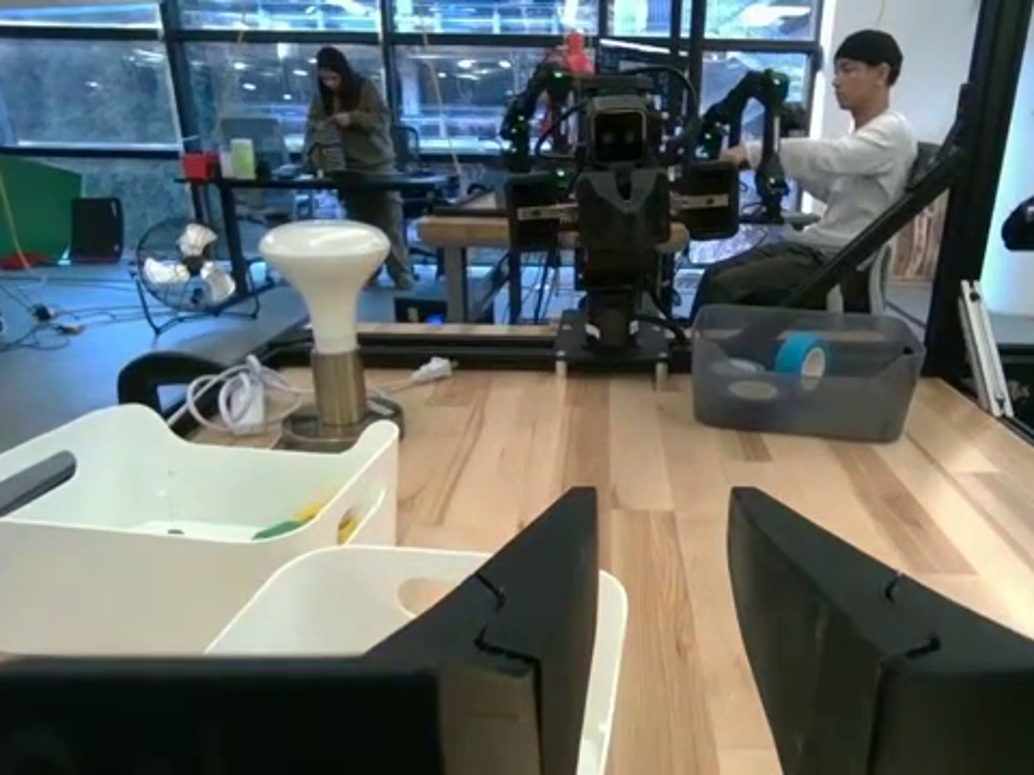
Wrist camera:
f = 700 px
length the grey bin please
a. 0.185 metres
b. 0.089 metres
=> a
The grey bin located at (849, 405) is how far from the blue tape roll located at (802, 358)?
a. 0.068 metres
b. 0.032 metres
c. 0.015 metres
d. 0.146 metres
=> a
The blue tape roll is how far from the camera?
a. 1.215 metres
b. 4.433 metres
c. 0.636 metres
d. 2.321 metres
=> c
